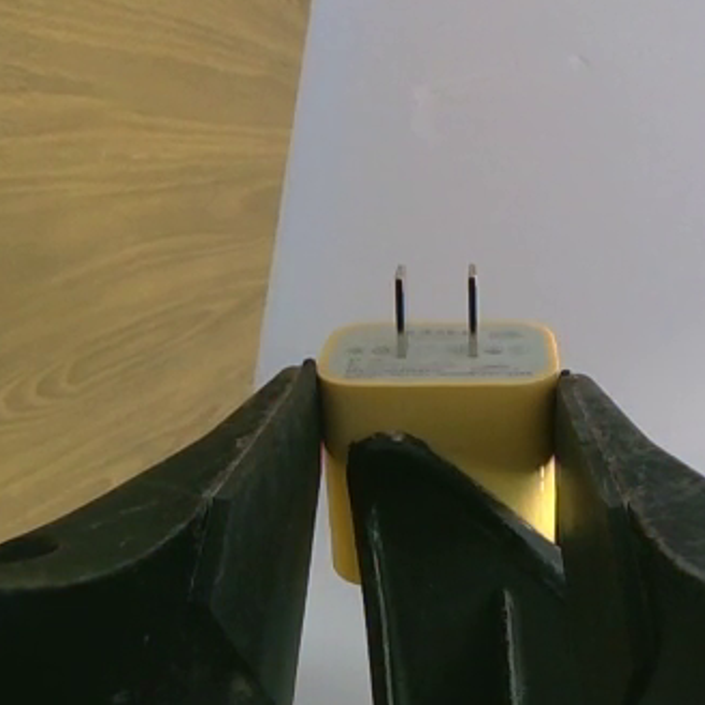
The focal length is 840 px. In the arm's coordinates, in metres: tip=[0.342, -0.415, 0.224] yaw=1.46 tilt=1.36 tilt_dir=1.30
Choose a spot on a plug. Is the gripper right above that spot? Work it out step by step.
Plug: pixel (435, 375)
Where the gripper would land: (364, 372)
Error right in the image ≈ -0.002 m
Error up in the image ≈ 0.012 m
Image right, in the arm's axes = (cos(yaw), sin(yaw)) = (cos(1.46), sin(1.46)) = (0.111, 0.994)
Image up, in the arm's axes = (-sin(yaw), cos(yaw)) = (-0.994, 0.111)
Move = error right * image right + error up * image up = -0.002 * (0.111, 0.994) + 0.012 * (-0.994, 0.111) = (-0.012, -0.001) m
Target = tip + move = (0.342, -0.415) + (-0.012, -0.001) = (0.330, -0.416) m
Distance to move = sqrt((-0.012)^2 + (-0.001)^2) = 0.012 m
Lined up (within 0.02 m)? 0.012 < 0.02, so yes
